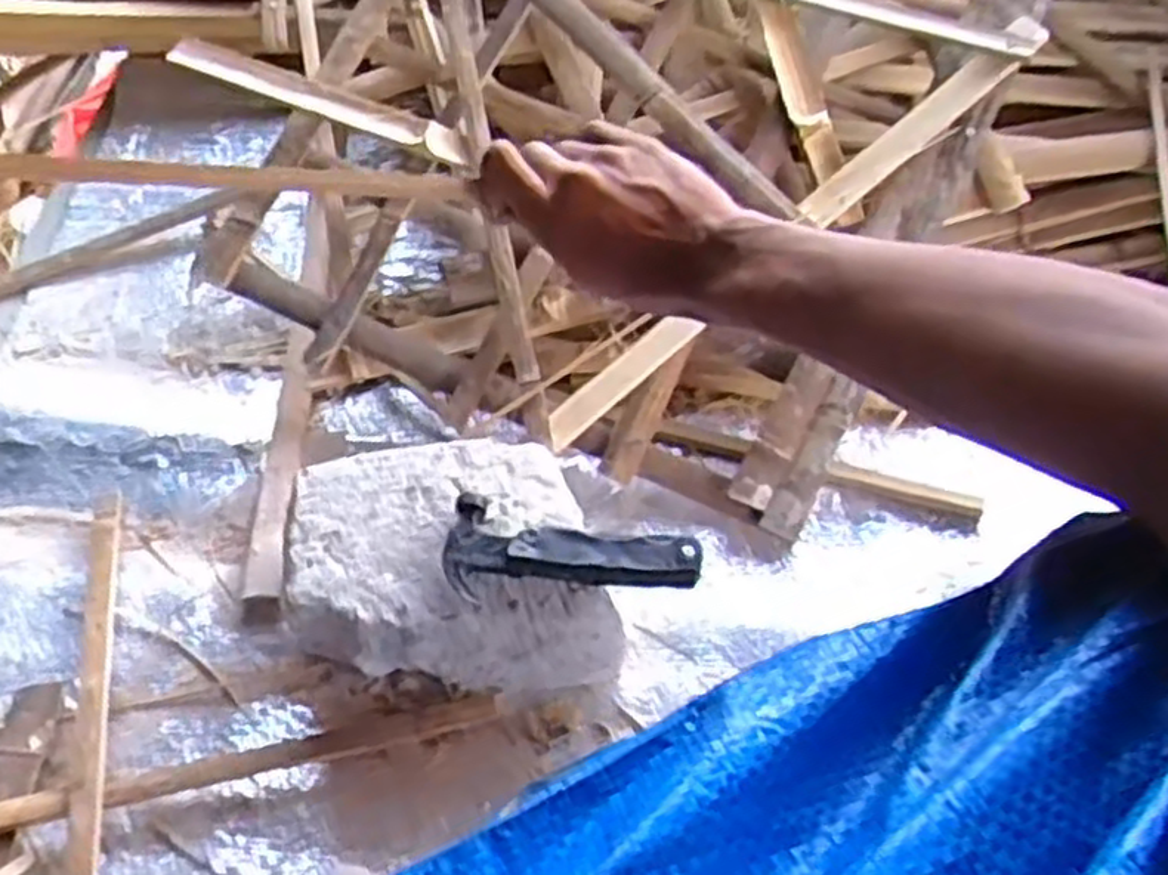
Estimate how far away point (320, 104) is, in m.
0.823
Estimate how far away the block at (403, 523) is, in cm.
69.9
